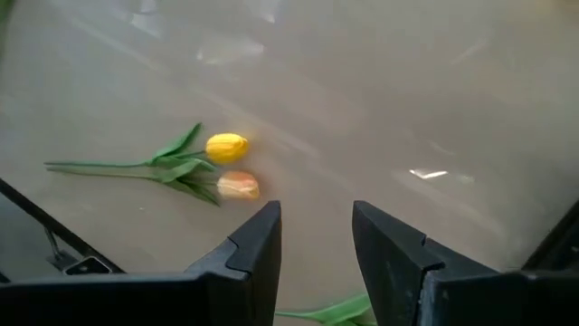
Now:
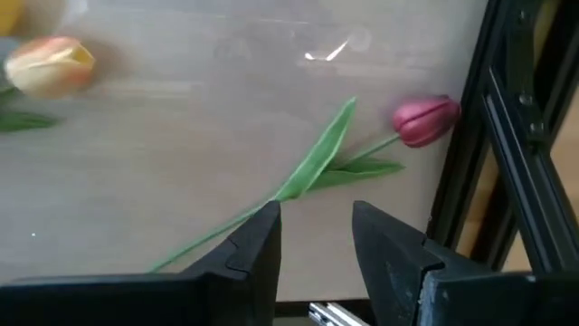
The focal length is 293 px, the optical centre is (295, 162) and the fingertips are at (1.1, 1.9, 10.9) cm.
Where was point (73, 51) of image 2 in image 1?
[252, 188]
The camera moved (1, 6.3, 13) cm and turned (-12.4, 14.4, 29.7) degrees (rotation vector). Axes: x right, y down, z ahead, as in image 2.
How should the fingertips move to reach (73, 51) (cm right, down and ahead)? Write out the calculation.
Match in image 1: (252, 188)
Lens distortion: small
With the camera's turn undone = (252, 188) rotated by (12.4, -14.4, -29.7) degrees = (179, 165)
Parallax in y = 165 - 51 = 114 px
Pixels from centre = 165 - 162 = 3 px
Depth = (focal length × move down - pixels from centre × move ahead) / parallax = (293 × 6.3 - 3 × 13) / 114 = (1845.9 - 39) / 114 = 1806.9 / 114 = 15.9 cm
Right of the camera ≈ -12.2 cm
Down from the camera ≈ -6.1 cm
Offset = (right, down, depth) - fingertips = (-12.2, -6.1, 15.9) - (1.1, 1.9, 10.9) = (-13.3, -8.0, 5.0) cm
Between the fingers? no
